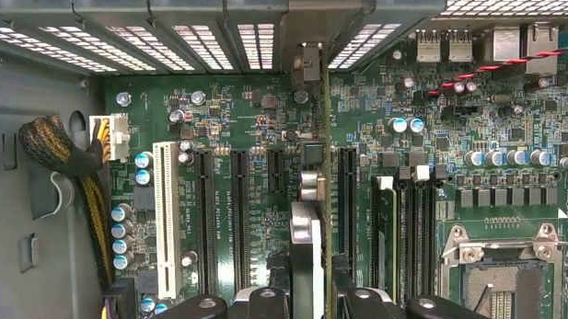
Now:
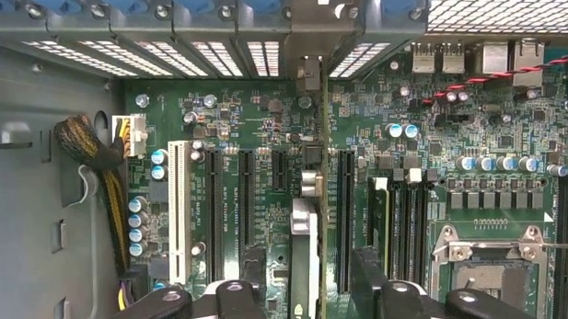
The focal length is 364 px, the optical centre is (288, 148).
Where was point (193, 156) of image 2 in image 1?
[181, 158]
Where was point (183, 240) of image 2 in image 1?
[172, 250]
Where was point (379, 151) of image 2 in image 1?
[382, 147]
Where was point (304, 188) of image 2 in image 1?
[304, 191]
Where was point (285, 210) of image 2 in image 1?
[283, 215]
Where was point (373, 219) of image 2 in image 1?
[378, 221]
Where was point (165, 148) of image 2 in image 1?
[150, 150]
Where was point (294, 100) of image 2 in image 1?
[289, 95]
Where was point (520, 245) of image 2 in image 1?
[534, 245]
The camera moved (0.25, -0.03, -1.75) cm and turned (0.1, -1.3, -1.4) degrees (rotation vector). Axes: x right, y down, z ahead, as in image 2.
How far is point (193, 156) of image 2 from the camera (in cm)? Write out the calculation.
Same point in image 1: (181, 158)
Lens distortion: small
Corrected for the turn = (181, 158) rotated by (-0.1, 1.3, 1.4) degrees = (190, 156)
Parallax in x = 190 - 193 = -3 px, too small to triangulate
Depth ≈ 21.7 cm
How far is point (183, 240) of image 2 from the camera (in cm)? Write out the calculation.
Same point in image 1: (172, 250)
Lens distortion: small
Corrected for the turn = (172, 250) rotated by (-0.1, 1.3, 1.4) degrees = (179, 247)
Parallax in y = 247 - 240 = 7 px, too small to triangulate
Depth ≈ 21.7 cm
